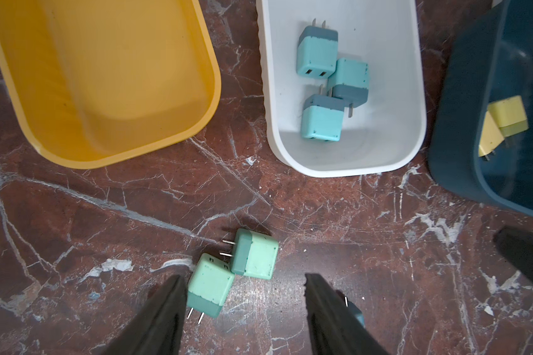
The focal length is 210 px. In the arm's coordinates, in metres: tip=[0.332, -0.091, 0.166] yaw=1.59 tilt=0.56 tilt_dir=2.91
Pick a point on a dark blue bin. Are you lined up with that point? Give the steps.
Dark blue bin: pixel (484, 61)
Going straight down, the gripper lands at: (224, 221)
Error right in the picture ≈ 0.290 m
Error up in the picture ≈ 0.169 m
Picture right, in the arm's axes = (cos(yaw), sin(yaw)) = (cos(1.59), sin(1.59)) = (-0.019, 1.000)
Picture up, in the arm's axes = (-sin(yaw), cos(yaw)) = (-1.000, -0.019)
Move = error right · picture right + error up · picture up = 0.290 · (-0.019, 1.000) + 0.169 · (-1.000, -0.019) = (-0.175, 0.287) m
New position = tip + move = (0.332, -0.091) + (-0.175, 0.287) = (0.157, 0.196) m
Length of the move = √((-0.175)² + 0.287²) = 0.336 m
Lined up (within 0.02 m)? 0.336 ≥ 0.02, so no
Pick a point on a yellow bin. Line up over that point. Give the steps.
Yellow bin: pixel (105, 53)
Going straight down, the gripper lands at: (224, 221)
Error right in the picture ≈ -0.132 m
Error up in the picture ≈ 0.177 m
Picture right, in the arm's axes = (cos(yaw), sin(yaw)) = (cos(1.59), sin(1.59)) = (-0.019, 1.000)
Picture up, in the arm's axes = (-sin(yaw), cos(yaw)) = (-1.000, -0.019)
Move = error right · picture right + error up · picture up = -0.132 · (-0.019, 1.000) + 0.177 · (-1.000, -0.019) = (-0.174, -0.135) m
New position = tip + move = (0.332, -0.091) + (-0.174, -0.135) = (0.158, -0.226) m
Length of the move = √((-0.174)² + (-0.135)²) = 0.220 m
Already lined up (within 0.02 m)? 0.220 ≥ 0.02, so no
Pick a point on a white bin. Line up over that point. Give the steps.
White bin: pixel (368, 8)
Going straight down, the gripper lands at: (224, 221)
Error right in the picture ≈ 0.180 m
Error up in the picture ≈ 0.248 m
Picture right, in the arm's axes = (cos(yaw), sin(yaw)) = (cos(1.59), sin(1.59)) = (-0.019, 1.000)
Picture up, in the arm's axes = (-sin(yaw), cos(yaw)) = (-1.000, -0.019)
Move = error right · picture right + error up · picture up = 0.180 · (-0.019, 1.000) + 0.248 · (-1.000, -0.019) = (-0.251, 0.175) m
New position = tip + move = (0.332, -0.091) + (-0.251, 0.175) = (0.081, 0.084) m
Length of the move = √((-0.251)² + 0.175²) = 0.306 m
Already lined up (within 0.02 m)? 0.306 ≥ 0.02, so no
